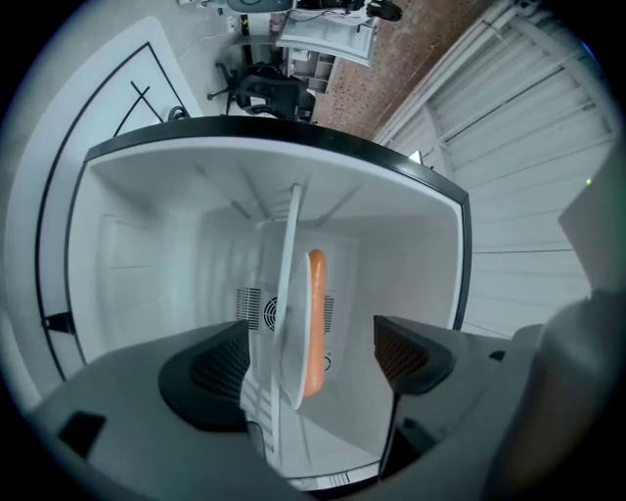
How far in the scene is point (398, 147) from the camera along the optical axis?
2318 mm

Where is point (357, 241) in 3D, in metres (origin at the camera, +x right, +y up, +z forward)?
(0.089, 0.015, 0.296)

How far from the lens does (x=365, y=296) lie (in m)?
0.248

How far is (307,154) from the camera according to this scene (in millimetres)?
83

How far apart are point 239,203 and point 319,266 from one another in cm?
12.8

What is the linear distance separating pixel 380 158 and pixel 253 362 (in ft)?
1.265

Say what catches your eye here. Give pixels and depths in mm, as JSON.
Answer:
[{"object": "food", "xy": [316, 318], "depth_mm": 141}]

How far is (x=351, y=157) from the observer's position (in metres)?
0.087

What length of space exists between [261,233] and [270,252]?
0.134ft

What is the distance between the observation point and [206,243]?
0.826 ft

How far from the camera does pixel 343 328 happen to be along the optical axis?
288mm

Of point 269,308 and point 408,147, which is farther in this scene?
point 408,147

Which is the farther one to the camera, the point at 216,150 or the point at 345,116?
the point at 345,116

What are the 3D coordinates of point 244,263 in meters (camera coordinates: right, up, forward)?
(-0.133, -0.029, 0.264)

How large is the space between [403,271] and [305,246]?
0.575 feet

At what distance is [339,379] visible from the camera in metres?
0.263

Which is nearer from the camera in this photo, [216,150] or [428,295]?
[216,150]

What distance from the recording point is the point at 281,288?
0.111 meters
